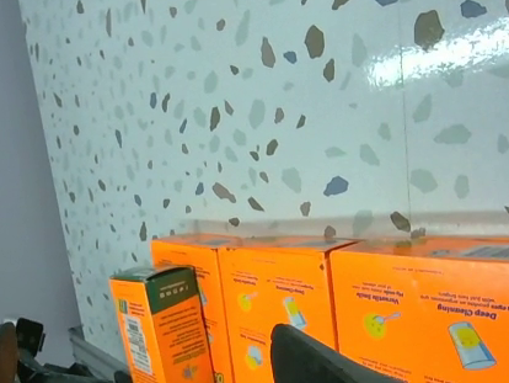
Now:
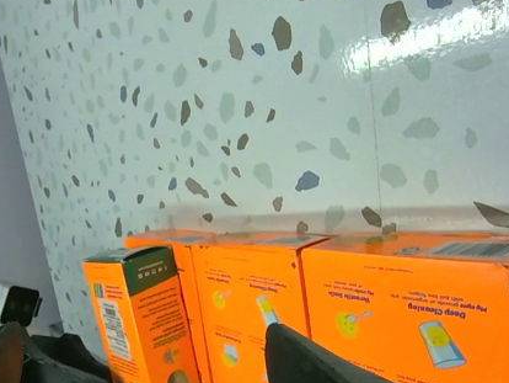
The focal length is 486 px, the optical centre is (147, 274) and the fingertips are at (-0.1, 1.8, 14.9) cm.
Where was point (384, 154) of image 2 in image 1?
[414, 160]
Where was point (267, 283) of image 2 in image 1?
[294, 285]
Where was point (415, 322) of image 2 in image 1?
[444, 323]
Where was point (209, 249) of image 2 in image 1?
[236, 251]
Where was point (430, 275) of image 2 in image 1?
[461, 276]
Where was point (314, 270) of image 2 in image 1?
[342, 271]
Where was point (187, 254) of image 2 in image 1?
[213, 256]
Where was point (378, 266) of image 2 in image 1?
[407, 267]
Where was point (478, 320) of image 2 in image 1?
out of view
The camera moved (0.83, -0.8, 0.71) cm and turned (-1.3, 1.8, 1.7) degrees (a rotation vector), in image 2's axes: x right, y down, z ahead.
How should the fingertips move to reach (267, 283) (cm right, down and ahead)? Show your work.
Match in image 1: (294, 285)
Lens distortion: small
Corrected for the turn = (294, 285) rotated by (1.3, -1.8, -1.7) degrees = (278, 270)
Disparity in y = 270 - 283 = -13 px
Pixels from centre = 270 - 274 = -4 px
Depth = (focal length * move down - pixels from centre * move ahead) / disparity = (486 * (-0.8) - (-4) * 0.71) / (-13) = (-388.8 - (-2.84)) / (-13) = -385.96 / (-13) = 29.7 cm
Right of the camera = (x - centre x) * depth / focal length = (267 - 147) * 29.7 / 486 = 7.3 cm
Down from the camera = (y - centre y) * depth / focal length = (283 - 274) * 29.7 / 486 = 0.6 cm
From the fingertips = (right, down, depth) - fingertips = (7.3, 0.6, 29.7) - (-0.1, 1.8, 14.9) = (7.4, -1.2, 14.8) cm
Between the fingers? no
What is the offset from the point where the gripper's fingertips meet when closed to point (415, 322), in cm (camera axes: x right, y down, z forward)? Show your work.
Match in image 1: (444, 323)
Lens distortion: small
Corrected for the turn = (444, 323) rotated by (1.3, -1.8, -1.7) degrees = (424, 303)
Disparity in y = 303 - 322 = -19 px
Pixels from centre = 303 - 274 = 29 px
Depth = (focal length * move down - pixels from centre * move ahead) / disparity = (486 * (-0.8) - 29 * 0.71) / (-19) = (-388.8 - 20.59) / (-19) = -409.39 / (-19) = 21.5 cm
Right of the camera ≈ 12.0 cm
Down from the camera ≈ 2.2 cm
From the fingertips = (right, down, depth) - fingertips = (12.0, 2.2, 21.5) - (-0.1, 1.8, 14.9) = (12.1, 0.4, 6.6) cm
Between the fingers? no
